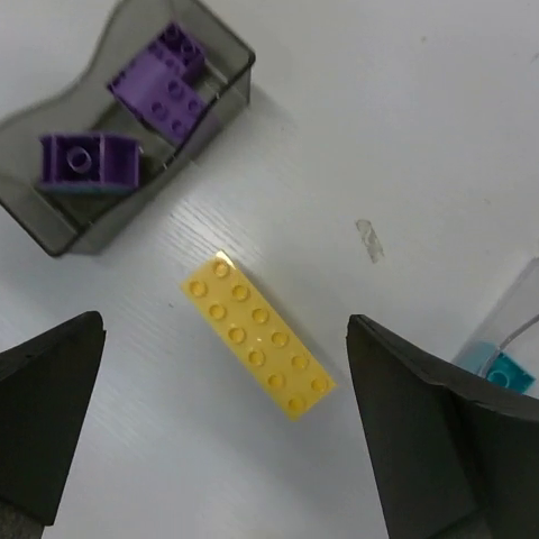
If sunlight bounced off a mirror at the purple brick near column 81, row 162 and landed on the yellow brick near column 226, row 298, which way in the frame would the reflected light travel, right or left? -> right
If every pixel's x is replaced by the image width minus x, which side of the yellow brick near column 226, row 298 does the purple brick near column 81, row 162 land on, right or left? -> right
